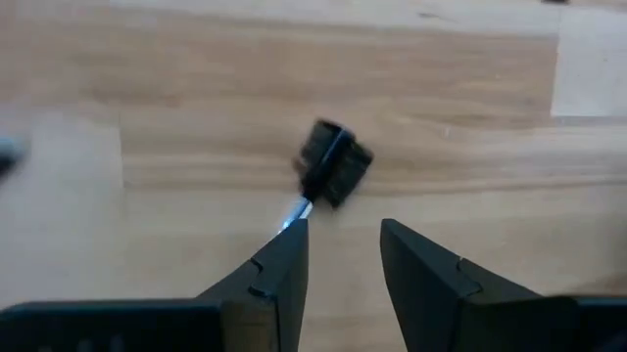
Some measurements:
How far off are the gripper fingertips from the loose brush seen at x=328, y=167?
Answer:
2.6 centimeters
